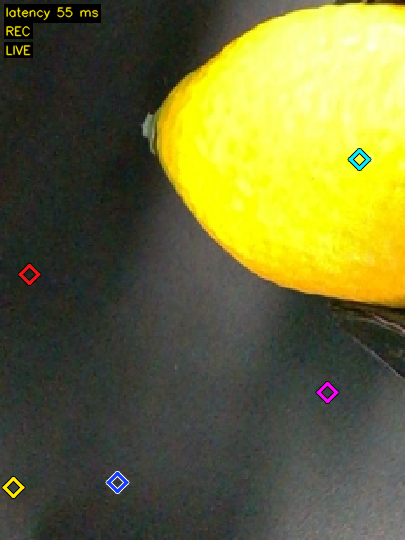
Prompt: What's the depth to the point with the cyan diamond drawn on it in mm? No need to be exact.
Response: ~71 millimeters

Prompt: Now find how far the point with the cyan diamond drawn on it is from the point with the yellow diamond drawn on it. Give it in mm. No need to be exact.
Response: ~155 millimeters

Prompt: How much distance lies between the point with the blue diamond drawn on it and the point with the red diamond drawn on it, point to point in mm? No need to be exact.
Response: ~66 millimeters

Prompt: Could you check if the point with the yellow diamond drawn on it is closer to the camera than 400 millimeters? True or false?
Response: true

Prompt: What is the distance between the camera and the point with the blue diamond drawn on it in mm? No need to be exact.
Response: ~172 millimeters

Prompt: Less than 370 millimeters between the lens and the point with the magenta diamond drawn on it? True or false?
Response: true

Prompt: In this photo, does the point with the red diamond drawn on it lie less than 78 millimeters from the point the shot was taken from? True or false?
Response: false

